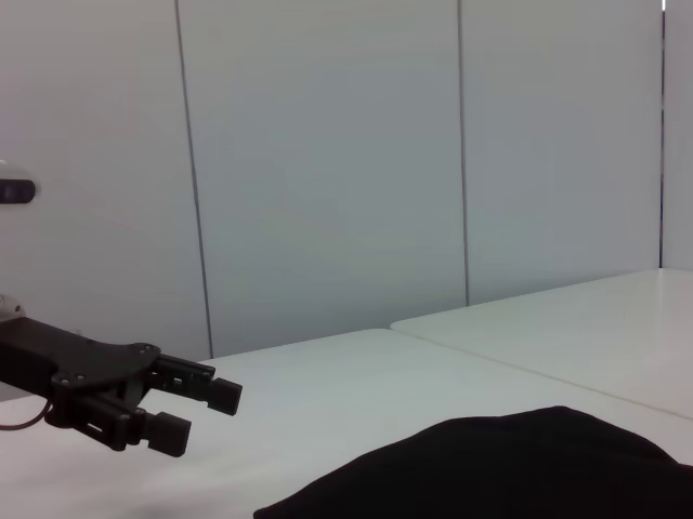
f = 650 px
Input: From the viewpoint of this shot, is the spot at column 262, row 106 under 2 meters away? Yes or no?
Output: yes
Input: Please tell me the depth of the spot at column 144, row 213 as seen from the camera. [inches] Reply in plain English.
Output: The z-distance from the camera to the spot at column 144, row 213 is 32.6 inches.
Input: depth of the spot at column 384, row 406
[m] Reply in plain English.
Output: From the viewpoint of this photo, the spot at column 384, row 406 is 0.581 meters away.
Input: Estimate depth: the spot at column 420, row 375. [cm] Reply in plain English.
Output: In camera coordinates, the spot at column 420, row 375 has a depth of 65.9 centimeters.
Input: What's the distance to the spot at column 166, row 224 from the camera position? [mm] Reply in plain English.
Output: Measured from the camera, the spot at column 166, row 224 is 839 millimeters away.
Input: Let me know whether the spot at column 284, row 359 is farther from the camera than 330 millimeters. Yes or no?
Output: yes
